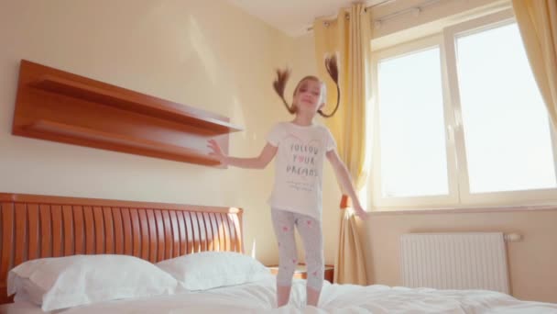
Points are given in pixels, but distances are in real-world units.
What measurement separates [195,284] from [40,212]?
868 millimetres

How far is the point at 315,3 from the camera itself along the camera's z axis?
11.9 feet

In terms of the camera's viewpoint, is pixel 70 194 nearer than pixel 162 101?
Yes

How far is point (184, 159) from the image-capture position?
9.59 ft

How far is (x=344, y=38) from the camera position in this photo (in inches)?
142

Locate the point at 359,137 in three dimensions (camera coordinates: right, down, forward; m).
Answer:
(0.67, -0.16, 3.39)

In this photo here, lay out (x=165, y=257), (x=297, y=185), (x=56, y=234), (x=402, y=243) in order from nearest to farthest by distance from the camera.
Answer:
(x=297, y=185) < (x=56, y=234) < (x=165, y=257) < (x=402, y=243)

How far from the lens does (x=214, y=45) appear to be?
342 centimetres

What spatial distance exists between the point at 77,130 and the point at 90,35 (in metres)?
0.72

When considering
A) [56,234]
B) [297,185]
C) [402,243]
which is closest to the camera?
[297,185]

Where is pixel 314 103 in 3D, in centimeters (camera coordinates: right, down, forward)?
(16, -24, 179)

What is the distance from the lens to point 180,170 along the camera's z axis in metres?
2.96

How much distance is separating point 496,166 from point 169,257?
7.95 ft

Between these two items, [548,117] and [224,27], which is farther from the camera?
[224,27]

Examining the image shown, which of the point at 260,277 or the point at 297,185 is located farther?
the point at 260,277

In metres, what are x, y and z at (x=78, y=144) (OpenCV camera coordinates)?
(-1.16, -0.07, 2.37)

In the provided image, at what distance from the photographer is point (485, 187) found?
3.06 metres

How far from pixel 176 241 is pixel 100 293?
88 cm

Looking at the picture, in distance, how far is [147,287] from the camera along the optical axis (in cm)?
187

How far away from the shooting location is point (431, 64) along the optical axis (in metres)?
3.50

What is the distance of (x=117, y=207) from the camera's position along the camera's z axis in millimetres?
2389

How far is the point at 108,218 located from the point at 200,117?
3.00ft

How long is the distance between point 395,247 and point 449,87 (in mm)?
1355
